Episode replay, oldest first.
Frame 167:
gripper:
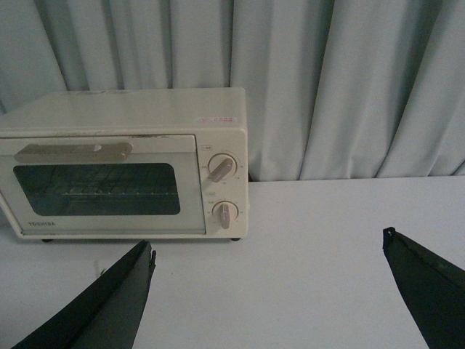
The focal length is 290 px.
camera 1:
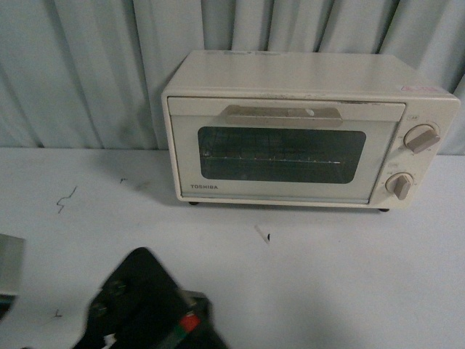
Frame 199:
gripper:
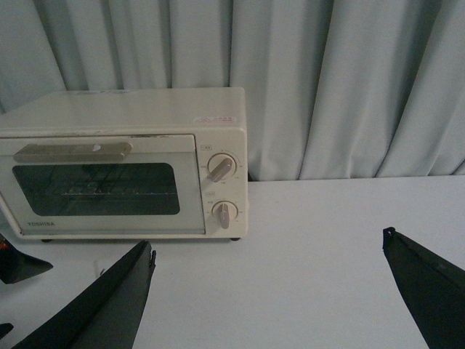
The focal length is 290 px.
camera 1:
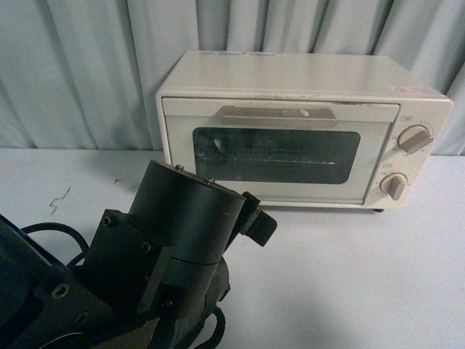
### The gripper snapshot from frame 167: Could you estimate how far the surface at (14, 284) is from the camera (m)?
about 0.405 m

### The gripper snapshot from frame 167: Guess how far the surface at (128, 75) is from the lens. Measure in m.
about 0.502 m

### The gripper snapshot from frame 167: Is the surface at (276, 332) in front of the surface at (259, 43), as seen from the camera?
yep

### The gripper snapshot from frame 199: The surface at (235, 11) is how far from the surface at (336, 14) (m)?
about 0.154 m

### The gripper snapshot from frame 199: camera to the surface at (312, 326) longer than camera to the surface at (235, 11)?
nope

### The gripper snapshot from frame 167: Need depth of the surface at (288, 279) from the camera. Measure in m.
about 0.409 m

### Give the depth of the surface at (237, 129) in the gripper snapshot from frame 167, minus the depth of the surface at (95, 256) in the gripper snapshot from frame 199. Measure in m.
-0.105 m

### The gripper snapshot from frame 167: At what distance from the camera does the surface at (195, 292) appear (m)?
about 0.392 m

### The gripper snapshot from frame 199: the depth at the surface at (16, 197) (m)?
about 0.402 m

